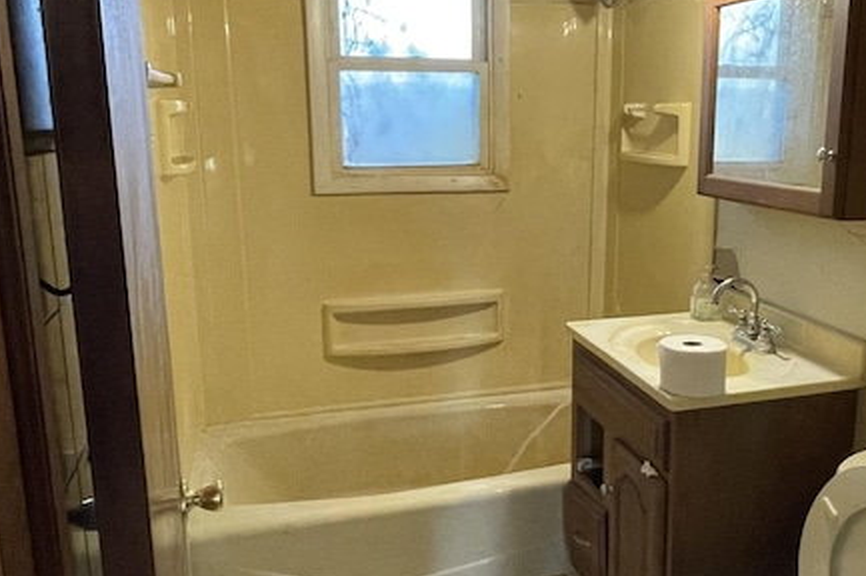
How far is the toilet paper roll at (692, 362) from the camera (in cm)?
180.5
